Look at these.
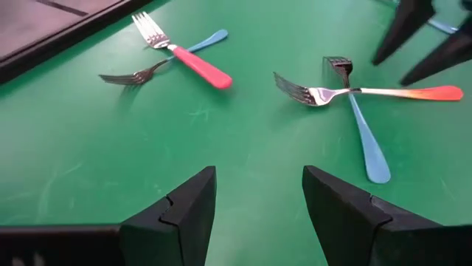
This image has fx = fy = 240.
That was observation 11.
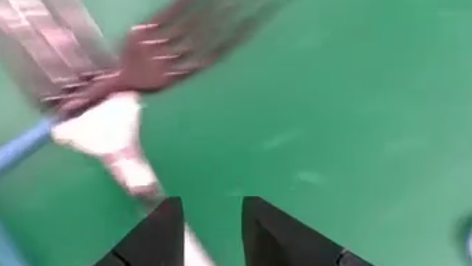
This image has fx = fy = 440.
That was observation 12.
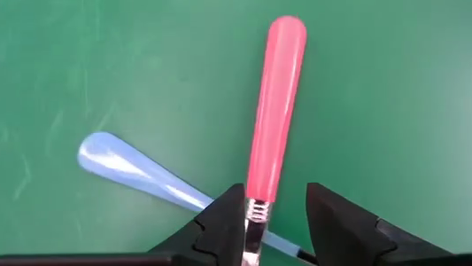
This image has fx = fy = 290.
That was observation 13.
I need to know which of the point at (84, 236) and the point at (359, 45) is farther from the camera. The point at (359, 45) is farther.
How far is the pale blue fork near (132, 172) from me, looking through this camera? I'd estimate 5.4 inches.
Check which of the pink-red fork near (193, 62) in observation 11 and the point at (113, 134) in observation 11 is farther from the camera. The farther one is the pink-red fork near (193, 62) in observation 11.
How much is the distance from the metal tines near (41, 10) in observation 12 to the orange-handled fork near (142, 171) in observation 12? My estimate is 2.4 inches.
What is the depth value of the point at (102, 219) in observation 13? About 5.3 inches.
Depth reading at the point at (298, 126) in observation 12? Around 6.1 inches.
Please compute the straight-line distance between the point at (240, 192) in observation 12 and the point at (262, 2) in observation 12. Somewhere around 2.6 inches.
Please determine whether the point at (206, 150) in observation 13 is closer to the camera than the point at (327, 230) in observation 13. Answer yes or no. No.
